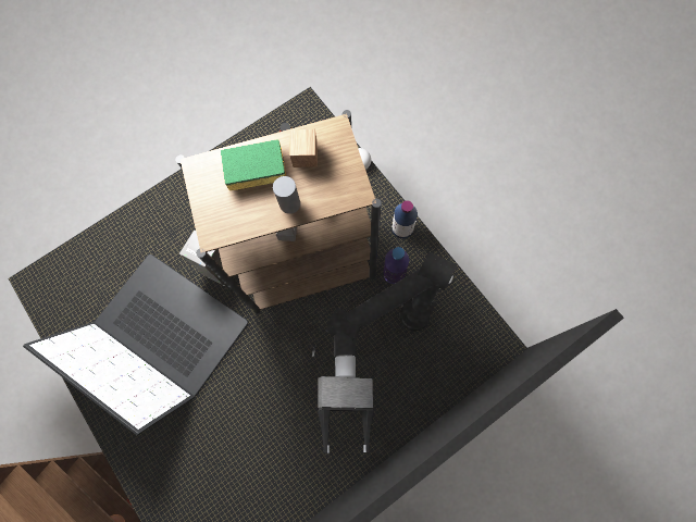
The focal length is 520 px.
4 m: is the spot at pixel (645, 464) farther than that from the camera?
Nope
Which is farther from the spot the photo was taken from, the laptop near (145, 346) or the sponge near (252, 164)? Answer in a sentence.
The laptop is the farther one.
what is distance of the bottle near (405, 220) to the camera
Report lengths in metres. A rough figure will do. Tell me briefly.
About 1.4 m.
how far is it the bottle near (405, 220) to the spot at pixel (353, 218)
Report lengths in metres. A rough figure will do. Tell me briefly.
Close to 0.3 m.
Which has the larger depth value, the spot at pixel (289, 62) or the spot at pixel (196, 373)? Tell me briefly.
Farther: the spot at pixel (289, 62)
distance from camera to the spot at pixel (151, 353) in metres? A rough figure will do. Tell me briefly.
1.4 m from the camera.
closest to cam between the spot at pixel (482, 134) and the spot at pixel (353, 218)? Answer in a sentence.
The spot at pixel (353, 218) is nearer the lens.
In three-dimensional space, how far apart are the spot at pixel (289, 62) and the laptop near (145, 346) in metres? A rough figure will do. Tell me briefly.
Somewhere around 1.8 m.
